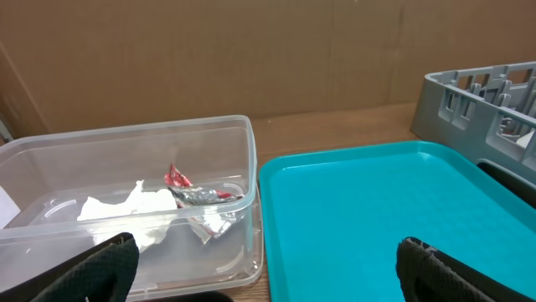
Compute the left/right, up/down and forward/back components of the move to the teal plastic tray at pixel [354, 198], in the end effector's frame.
right 0.114 meters / down 0.142 meters / forward 0.226 meters

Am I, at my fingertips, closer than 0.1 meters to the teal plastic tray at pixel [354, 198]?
no

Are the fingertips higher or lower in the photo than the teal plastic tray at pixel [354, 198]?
lower

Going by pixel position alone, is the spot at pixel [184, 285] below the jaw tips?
yes

